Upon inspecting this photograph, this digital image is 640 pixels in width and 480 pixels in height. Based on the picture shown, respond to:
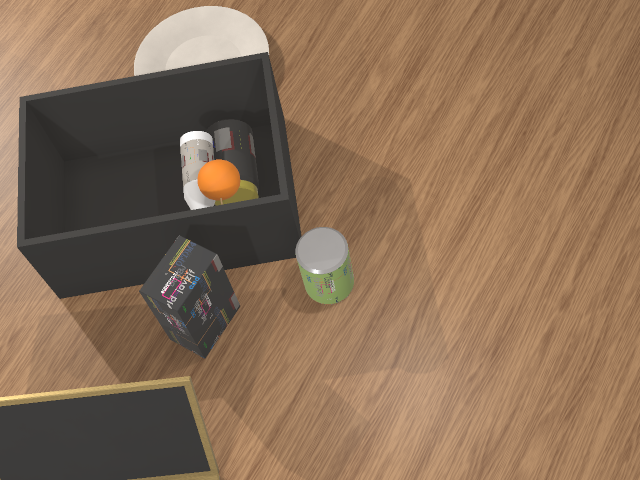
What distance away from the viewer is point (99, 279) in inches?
57.27

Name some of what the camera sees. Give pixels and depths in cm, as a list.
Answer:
- box [191, 296]: 128.7 cm
- can [325, 265]: 134.3 cm

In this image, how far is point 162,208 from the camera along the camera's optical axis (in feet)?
5.066

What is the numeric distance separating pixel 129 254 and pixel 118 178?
0.222 m

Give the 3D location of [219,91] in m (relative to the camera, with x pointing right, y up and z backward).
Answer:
(-0.155, 0.229, -1.505)

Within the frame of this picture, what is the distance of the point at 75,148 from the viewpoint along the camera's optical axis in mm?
1582

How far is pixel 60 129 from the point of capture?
1.533 metres

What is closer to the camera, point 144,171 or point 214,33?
point 144,171

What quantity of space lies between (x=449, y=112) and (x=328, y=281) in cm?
38.9

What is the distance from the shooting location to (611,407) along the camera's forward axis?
131.7 centimetres

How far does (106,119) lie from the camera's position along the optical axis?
1.527 m

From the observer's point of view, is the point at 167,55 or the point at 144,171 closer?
the point at 144,171

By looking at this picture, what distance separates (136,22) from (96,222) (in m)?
0.409

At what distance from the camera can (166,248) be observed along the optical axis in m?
1.401

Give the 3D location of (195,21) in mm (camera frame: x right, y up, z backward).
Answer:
(-217, 382, -1706)

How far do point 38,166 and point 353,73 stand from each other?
0.533 metres

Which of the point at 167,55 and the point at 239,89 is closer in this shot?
the point at 239,89

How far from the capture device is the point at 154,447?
1.285 metres
